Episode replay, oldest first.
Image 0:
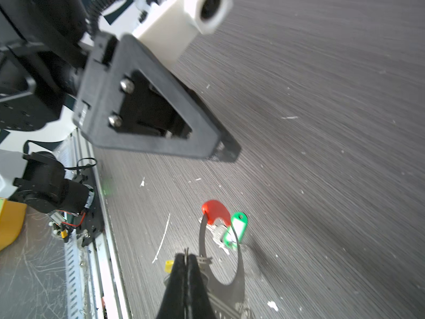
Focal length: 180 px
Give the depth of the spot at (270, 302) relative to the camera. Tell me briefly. About 9 inches from the camera.
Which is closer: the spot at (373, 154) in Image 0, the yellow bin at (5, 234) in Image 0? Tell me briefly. the spot at (373, 154) in Image 0
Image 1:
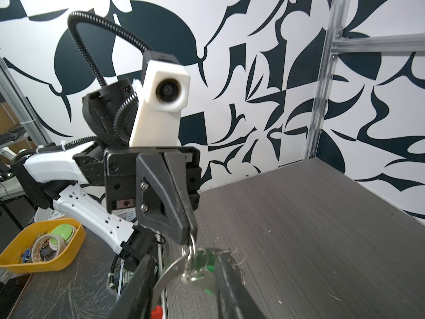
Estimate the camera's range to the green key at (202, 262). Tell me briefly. Depth: 5 inches.
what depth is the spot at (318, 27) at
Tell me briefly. That's 26 inches.
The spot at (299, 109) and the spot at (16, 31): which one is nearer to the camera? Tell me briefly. The nearer one is the spot at (16, 31).
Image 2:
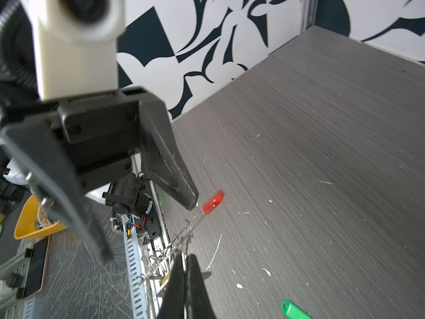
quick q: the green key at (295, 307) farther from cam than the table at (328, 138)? no
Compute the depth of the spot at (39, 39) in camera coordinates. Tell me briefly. Roughly 3 inches from the viewpoint.
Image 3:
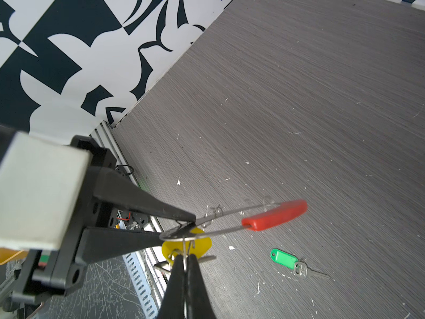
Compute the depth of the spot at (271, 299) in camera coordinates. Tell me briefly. I'd estimate 14 inches.
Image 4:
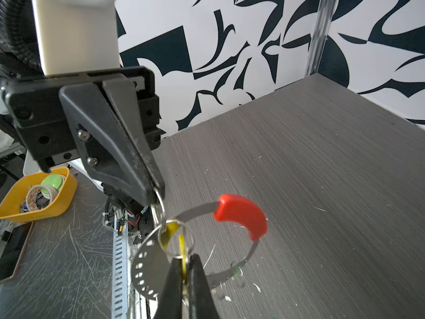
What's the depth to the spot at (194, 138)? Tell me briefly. 25 inches from the camera.
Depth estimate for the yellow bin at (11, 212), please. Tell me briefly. I'd estimate 20 inches.
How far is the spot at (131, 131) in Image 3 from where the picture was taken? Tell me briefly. Estimated at 22 inches.
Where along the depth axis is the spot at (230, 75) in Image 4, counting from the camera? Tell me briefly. Estimated at 28 inches.
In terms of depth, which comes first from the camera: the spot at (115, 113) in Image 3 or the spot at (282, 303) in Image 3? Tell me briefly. The spot at (282, 303) in Image 3 is closer to the camera.
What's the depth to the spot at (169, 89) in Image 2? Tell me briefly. The spot at (169, 89) in Image 2 sits about 25 inches away.
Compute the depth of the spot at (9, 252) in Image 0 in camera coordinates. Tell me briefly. I'd say 16 inches.
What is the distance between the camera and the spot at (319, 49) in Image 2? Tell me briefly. The spot at (319, 49) in Image 2 sits about 24 inches away.
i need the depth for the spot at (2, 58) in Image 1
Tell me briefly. 16 inches, roughly.
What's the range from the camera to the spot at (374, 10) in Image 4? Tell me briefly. Estimated at 23 inches.
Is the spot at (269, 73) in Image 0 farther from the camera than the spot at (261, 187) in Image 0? yes
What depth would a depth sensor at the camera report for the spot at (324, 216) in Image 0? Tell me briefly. 9 inches from the camera.
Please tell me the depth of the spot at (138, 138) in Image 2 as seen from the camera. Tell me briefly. About 6 inches from the camera.
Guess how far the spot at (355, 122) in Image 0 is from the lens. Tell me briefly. Around 11 inches.
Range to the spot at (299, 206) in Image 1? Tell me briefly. Approximately 26 inches.
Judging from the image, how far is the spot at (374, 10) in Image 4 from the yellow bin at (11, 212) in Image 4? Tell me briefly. roughly 49 inches
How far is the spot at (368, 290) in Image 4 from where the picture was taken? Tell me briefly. About 14 inches from the camera.
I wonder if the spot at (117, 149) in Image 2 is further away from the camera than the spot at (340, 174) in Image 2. no
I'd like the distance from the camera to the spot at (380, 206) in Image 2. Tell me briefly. Roughly 15 inches from the viewpoint.
